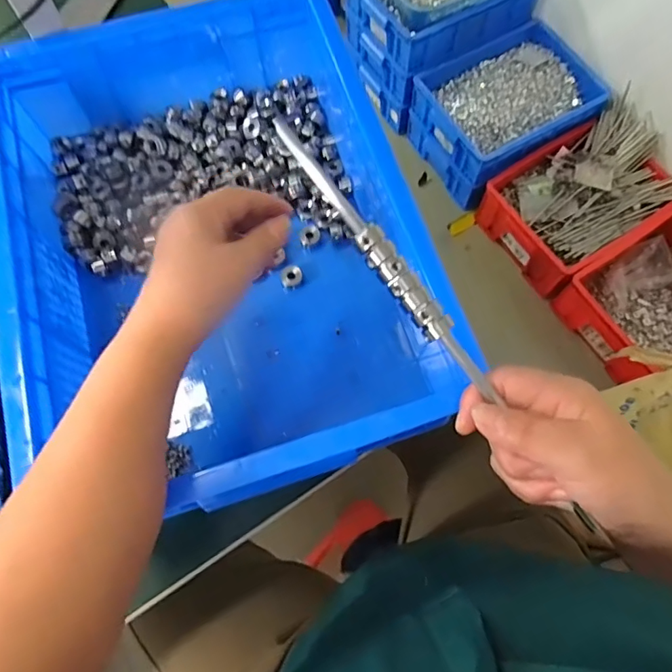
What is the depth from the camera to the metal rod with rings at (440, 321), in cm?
29.5
